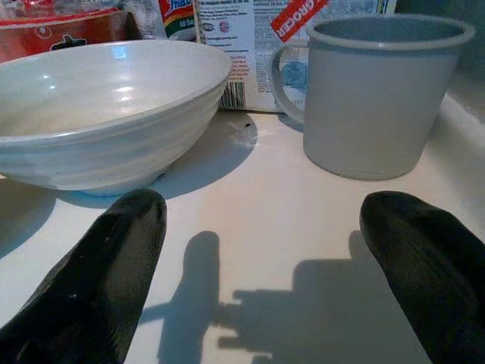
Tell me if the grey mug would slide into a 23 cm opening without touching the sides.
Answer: yes
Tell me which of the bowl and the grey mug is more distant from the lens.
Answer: bowl
